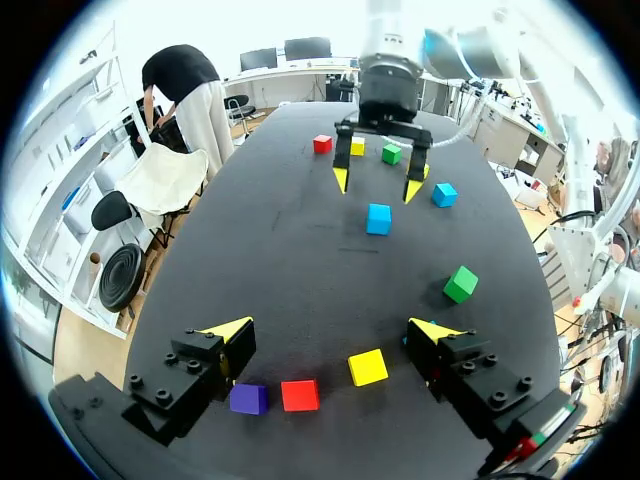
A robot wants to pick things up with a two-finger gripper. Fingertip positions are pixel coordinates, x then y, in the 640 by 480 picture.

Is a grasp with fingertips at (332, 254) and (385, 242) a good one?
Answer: No

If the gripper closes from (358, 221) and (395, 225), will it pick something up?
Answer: Yes

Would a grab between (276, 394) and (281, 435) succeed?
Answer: No

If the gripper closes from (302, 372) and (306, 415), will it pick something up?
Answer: Yes

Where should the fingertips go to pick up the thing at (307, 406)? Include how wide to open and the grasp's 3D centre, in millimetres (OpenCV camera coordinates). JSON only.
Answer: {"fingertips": [[276, 395], [329, 392]], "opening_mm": 54, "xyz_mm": [-27, 149, 169]}

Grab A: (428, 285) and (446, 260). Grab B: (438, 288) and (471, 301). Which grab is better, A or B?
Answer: B

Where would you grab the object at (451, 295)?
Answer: [[439, 273], [475, 302]]

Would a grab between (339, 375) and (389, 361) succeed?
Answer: Yes

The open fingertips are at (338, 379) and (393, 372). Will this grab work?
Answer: Yes

